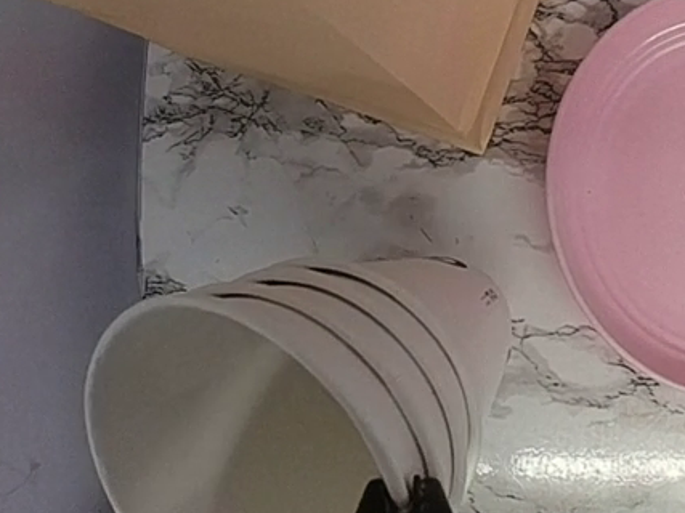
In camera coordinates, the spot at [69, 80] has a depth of 35.5 cm.
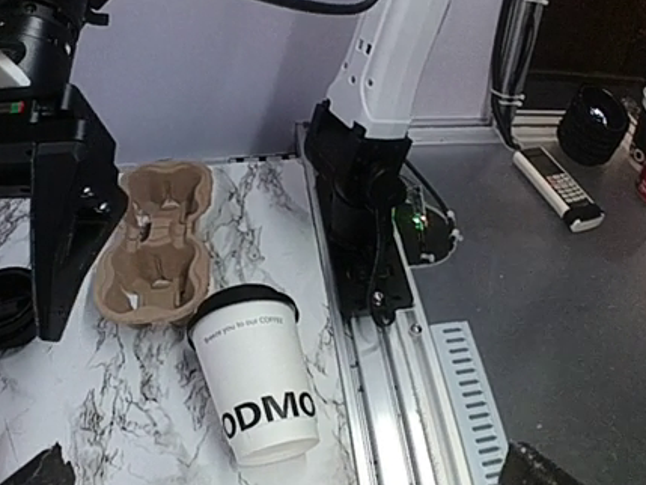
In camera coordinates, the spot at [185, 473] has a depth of 35.1 cm.
